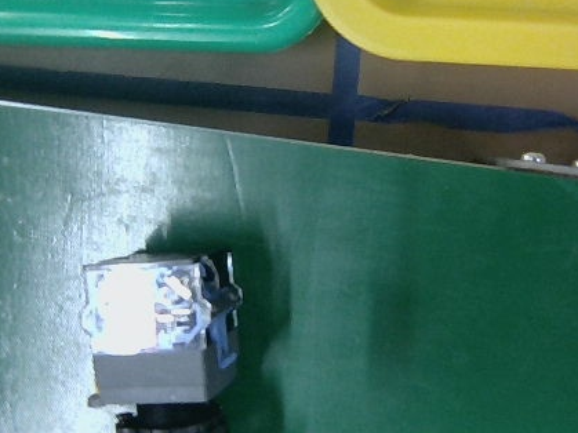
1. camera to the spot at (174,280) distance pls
About 18 cm from the camera.
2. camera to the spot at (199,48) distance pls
About 24 cm from the camera.
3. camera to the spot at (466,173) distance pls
About 18 cm from the camera.
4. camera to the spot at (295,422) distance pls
About 20 cm from the camera.
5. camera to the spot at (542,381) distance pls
About 18 cm from the camera.
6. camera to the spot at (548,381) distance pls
About 18 cm from the camera.
